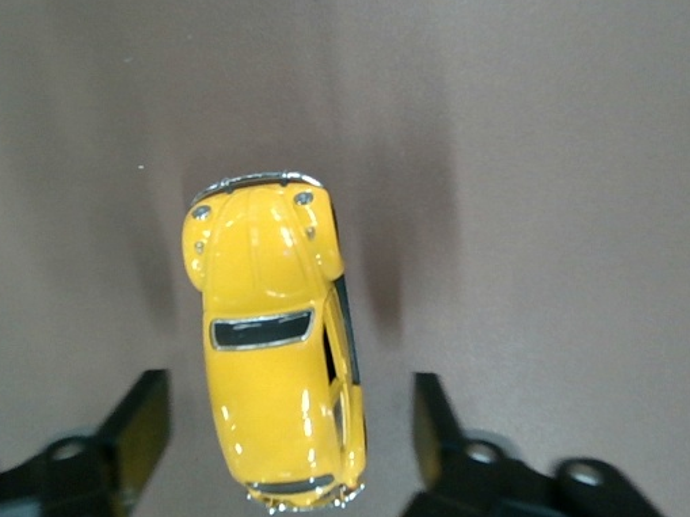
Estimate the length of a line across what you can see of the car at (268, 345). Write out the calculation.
Actual span: about 4.6 cm
Edge pixels: (205, 357), (351, 330)
Apparent span = sqrt((351 - 205)^2 + (357 - 330)^2) = 148 px
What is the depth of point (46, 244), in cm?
17.4
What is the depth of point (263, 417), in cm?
14.5
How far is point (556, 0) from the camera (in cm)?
15.5
